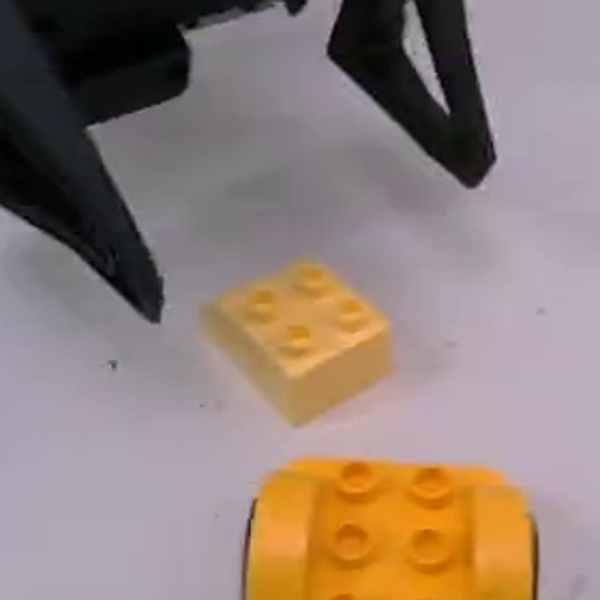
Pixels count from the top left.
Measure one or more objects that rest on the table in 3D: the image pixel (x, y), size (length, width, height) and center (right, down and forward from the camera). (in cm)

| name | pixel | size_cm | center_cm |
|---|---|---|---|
| yellow toy brick | [309, 341] | [4.0, 3.3, 2.4] | [-0.1, 1.1, 22.7] |

